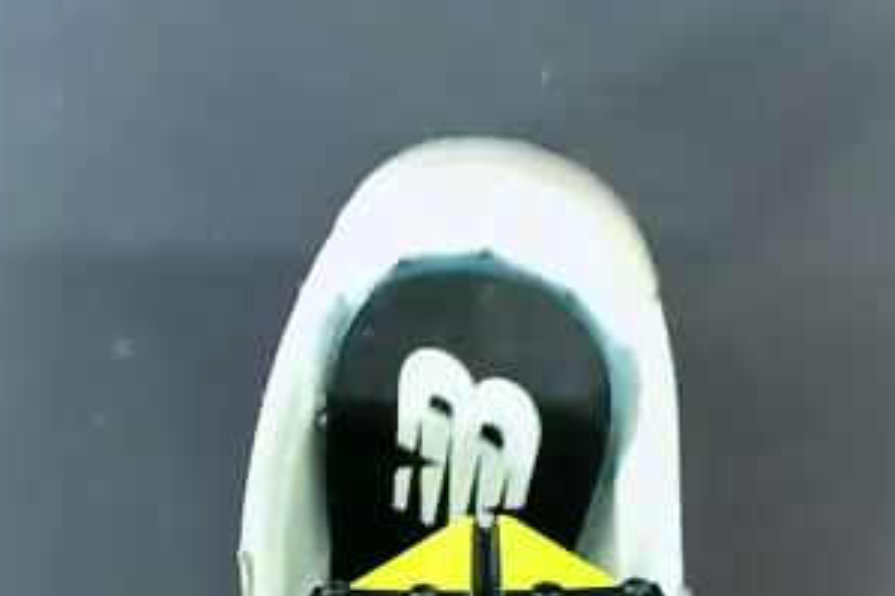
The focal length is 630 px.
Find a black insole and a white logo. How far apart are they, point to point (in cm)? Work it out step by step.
Black insole: pixel (489, 354), depth ≈ 11.6 cm
White logo: pixel (471, 429), depth ≈ 12.1 cm
Offset across the image ≈ 1.6 cm
Depth offset = 12.1 − 11.6 = 0.5 cm
Distance = √(offset across the image² + depth offset²) = √(1.6² + 0.5²) = 1.7 cm
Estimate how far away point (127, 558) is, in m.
0.188
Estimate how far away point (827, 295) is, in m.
0.213
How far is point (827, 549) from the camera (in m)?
0.196
